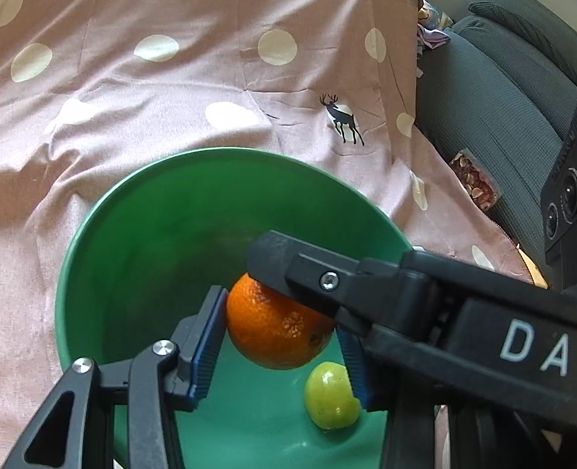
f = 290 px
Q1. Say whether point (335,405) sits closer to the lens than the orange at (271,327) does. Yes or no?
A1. No.

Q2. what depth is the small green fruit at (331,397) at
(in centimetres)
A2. 14.8 cm.

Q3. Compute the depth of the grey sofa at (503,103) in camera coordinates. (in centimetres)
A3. 47.8 cm.

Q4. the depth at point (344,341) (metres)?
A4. 0.094 m.

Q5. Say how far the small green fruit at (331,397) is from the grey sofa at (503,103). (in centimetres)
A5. 70.8 cm.

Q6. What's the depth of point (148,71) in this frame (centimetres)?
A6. 30.6 cm.

